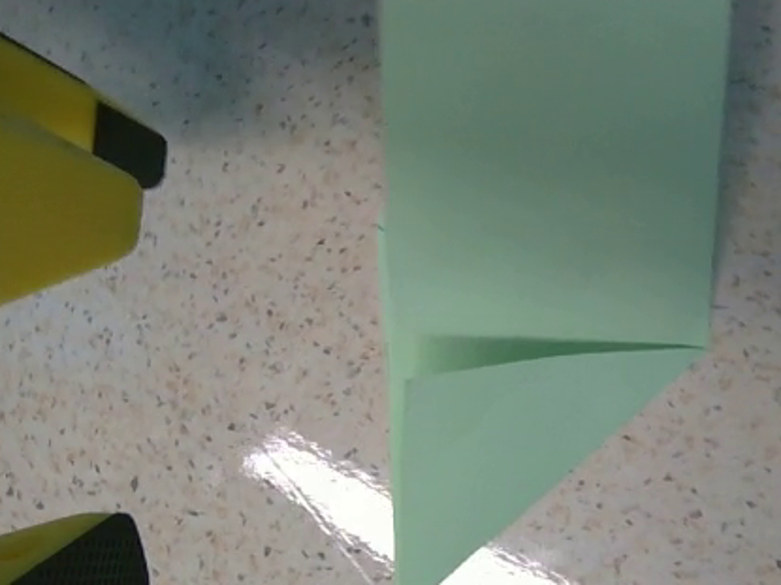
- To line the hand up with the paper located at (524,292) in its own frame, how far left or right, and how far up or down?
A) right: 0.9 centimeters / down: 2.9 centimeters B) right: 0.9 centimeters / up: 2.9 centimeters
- A
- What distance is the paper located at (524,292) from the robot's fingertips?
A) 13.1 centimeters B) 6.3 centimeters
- A
